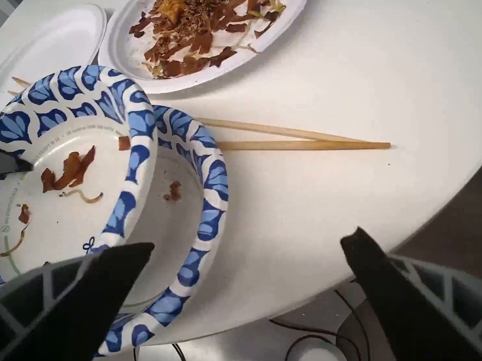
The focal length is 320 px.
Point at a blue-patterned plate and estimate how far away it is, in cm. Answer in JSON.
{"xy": [184, 228], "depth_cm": 23.4}
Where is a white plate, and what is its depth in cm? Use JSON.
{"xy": [68, 40], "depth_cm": 43.6}
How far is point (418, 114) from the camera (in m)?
0.216
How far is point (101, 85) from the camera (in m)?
0.206
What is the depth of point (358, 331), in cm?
74.2
